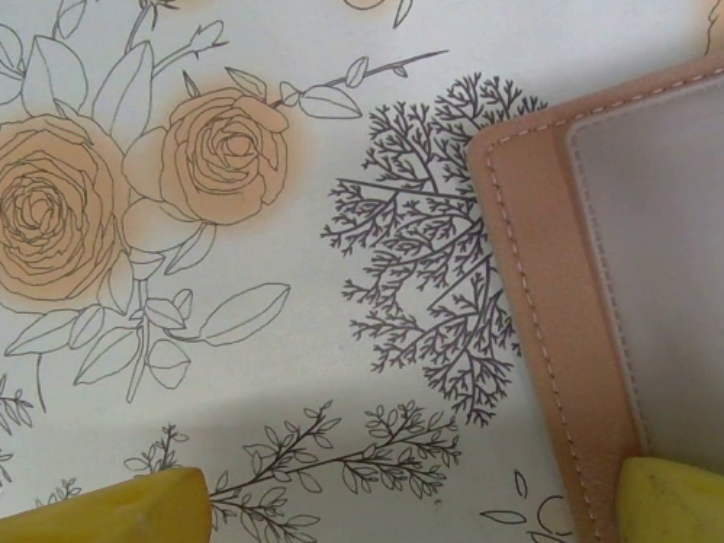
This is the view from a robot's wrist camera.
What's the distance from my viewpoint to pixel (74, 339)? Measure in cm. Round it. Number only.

12

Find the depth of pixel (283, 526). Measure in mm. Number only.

108

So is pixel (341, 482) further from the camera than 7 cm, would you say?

Yes.

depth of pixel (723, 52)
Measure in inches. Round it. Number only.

3

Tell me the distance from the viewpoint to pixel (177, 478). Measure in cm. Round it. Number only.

9

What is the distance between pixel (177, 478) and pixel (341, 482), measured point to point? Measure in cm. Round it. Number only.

3

